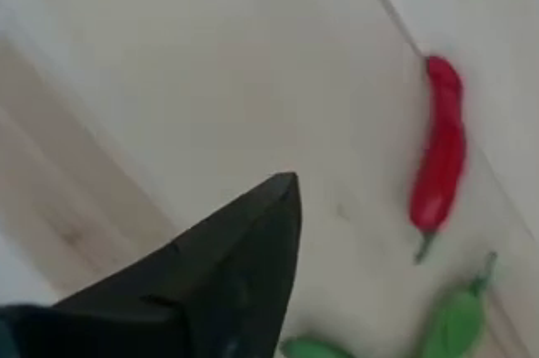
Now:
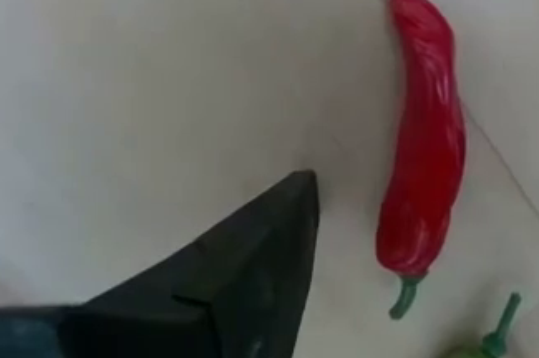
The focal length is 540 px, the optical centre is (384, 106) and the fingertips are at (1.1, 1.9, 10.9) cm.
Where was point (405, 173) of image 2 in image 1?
[428, 165]
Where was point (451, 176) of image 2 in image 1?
[457, 169]
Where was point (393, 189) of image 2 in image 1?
[421, 175]
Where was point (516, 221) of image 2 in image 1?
[495, 203]
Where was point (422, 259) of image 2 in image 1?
[438, 221]
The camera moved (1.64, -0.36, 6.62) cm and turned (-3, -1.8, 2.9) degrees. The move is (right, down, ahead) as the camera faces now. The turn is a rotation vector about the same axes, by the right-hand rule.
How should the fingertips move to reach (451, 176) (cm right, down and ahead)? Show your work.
Same point in image 1: (457, 169)
Lens distortion: small
With the camera's turn undone = (457, 169) rotated by (3, 1.8, -2.9) degrees = (476, 137)
Parallax in y = 137 - 176 = -39 px
Pixels from centre = 137 - 106 = 31 px
Depth = (focal length × move down - pixels from centre × move ahead) / parallax = (540 × (-0.36) - 31 × 6.62) / (-39) = (-194.4 - 205.22) / (-39) = -399.62 / (-39) = 10.2 cm
Right of the camera = (x - centre x) × depth / focal length = (451 - 384) × 10.2 / 540 = 1.3 cm
Down from the camera = (y - centre y) × depth / focal length = (176 - 106) × 10.2 / 540 = 1.3 cm
Offset = (right, down, depth) - fingertips = (1.3, 1.3, 10.2) - (1.1, 1.9, 10.9) = (0.2, -0.6, -0.7) cm
Between the fingers? yes
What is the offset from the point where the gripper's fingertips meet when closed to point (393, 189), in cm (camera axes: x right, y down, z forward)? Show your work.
Same point in image 1: (421, 175)
Lens distortion: small
With the camera's turn undone = (421, 175) rotated by (3, 1.8, -2.9) degrees = (441, 144)
Parallax in x = 441 - 393 = 48 px
Pixels from centre = 441 - 384 = 57 px
Depth = (focal length × move right - pixels from centre × move ahead) / parallax = (540 × 1.64 - 57 × 6.62) / 48 = (885.6 - 377.34) / 48 = 508.26 / 48 = 10.6 cm
Right of the camera = (x - centre x) × depth / focal length = (393 - 384) × 10.6 / 540 = 0.2 cm
Down from the camera = (y - centre y) × depth / focal length = (189 - 106) × 10.6 / 540 = 1.6 cm
Offset = (right, down, depth) - fingertips = (0.2, 1.6, 10.6) - (1.1, 1.9, 10.9) = (-0.9, -0.3, -0.3) cm
Between the fingers? yes
